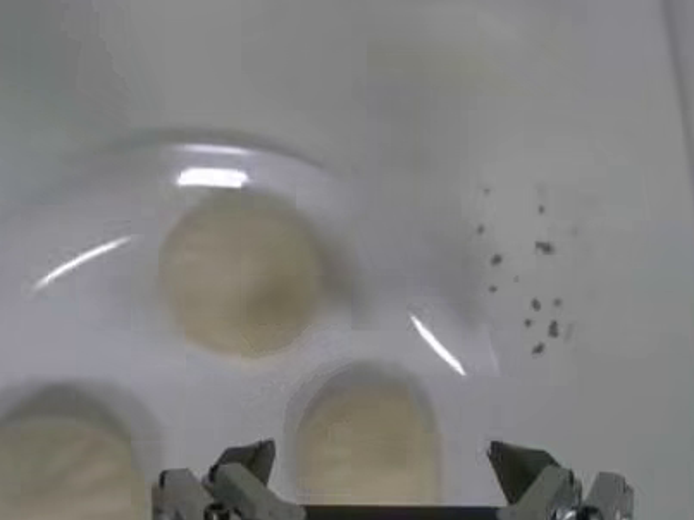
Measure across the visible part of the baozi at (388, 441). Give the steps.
Actual span ≈ 7.9 cm
Opposite edges: (297, 441), (439, 441)
Apparent span = 439 - 297 = 142 px
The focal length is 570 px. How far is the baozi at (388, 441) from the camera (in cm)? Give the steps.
Depth = focal length * actual span / apparent span = 570 * 7.9 / 142 = 31.7 cm
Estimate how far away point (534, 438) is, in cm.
33.8
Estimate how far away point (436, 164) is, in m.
0.341
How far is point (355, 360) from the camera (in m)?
0.305
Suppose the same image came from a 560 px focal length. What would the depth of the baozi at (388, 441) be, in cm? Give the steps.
Depth = focal length * actual span / apparent span = 560 * 7.9 / 142 = 31.2 cm
